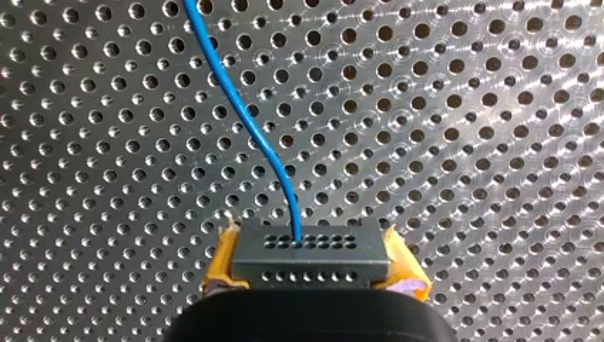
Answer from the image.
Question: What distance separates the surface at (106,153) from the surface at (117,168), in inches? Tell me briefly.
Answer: That's roughly 0.5 inches.

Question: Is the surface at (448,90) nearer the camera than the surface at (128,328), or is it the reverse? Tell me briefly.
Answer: That would be the surface at (448,90).

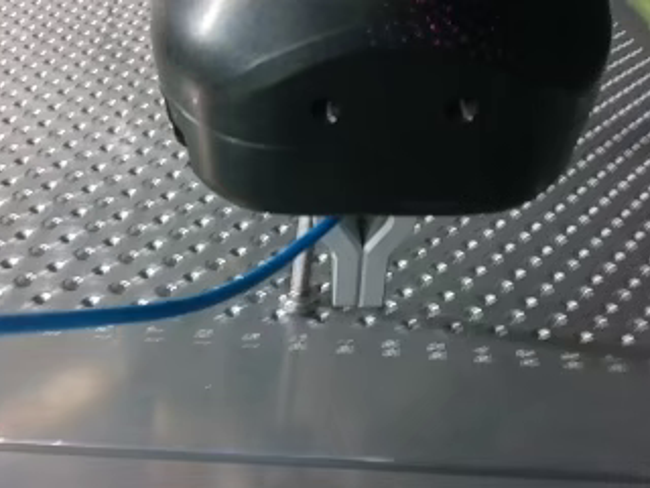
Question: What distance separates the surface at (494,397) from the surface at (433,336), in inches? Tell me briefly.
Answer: That's roughly 1.4 inches.

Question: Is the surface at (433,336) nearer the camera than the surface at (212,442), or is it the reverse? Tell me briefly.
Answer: That would be the surface at (212,442).

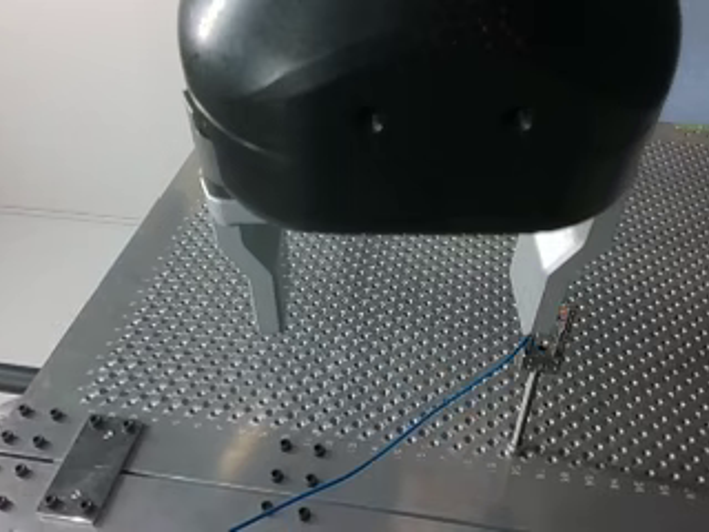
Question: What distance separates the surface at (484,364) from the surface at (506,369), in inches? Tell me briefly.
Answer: That's roughly 0.8 inches.

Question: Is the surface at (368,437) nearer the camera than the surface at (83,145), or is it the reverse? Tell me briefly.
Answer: That would be the surface at (368,437).

